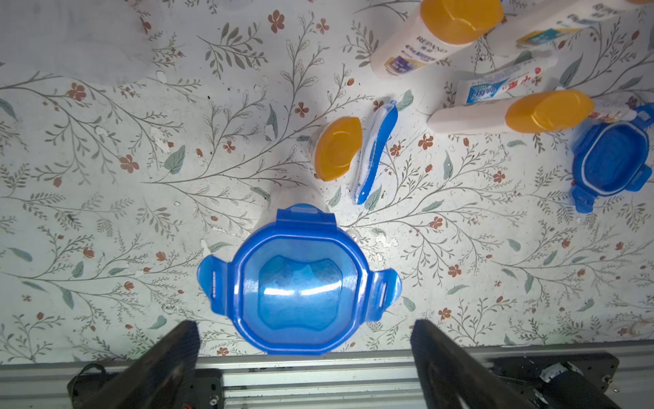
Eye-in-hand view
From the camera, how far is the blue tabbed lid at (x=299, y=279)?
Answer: 4.9 inches
